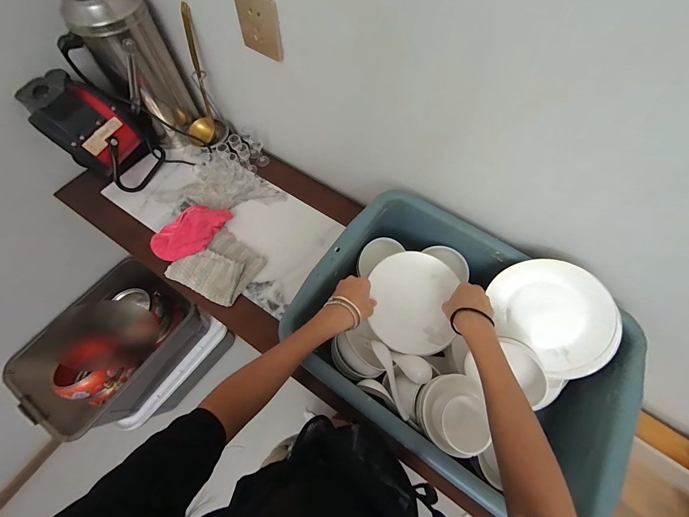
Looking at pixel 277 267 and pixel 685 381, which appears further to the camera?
pixel 685 381

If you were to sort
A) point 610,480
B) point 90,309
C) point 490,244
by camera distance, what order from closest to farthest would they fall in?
point 610,480
point 490,244
point 90,309

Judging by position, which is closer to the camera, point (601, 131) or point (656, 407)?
point (601, 131)

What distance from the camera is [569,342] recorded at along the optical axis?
0.494 m

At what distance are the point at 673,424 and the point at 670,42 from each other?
1.601 meters

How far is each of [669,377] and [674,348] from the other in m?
0.134

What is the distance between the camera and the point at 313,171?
0.781 m

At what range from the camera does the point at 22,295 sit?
33.92 inches

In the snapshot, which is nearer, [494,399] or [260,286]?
[494,399]

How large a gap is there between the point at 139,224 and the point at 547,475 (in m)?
0.923

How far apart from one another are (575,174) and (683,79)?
139 millimetres

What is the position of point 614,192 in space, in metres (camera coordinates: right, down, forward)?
(0.383, -0.094, 0.413)

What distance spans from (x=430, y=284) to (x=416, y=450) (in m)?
0.270

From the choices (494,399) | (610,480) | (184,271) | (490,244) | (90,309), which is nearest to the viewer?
(494,399)

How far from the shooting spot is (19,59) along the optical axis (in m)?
0.581

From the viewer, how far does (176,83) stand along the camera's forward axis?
2.500 ft

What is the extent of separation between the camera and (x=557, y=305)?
496mm

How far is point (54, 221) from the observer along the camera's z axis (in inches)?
33.41

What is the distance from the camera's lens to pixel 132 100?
67.5 centimetres

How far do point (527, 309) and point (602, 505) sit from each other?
27.0cm

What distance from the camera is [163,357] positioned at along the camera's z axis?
3.781 ft

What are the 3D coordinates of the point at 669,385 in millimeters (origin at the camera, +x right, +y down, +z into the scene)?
(1381, 540, 1237)

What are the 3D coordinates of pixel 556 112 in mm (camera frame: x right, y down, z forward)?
(321, -221, 441)
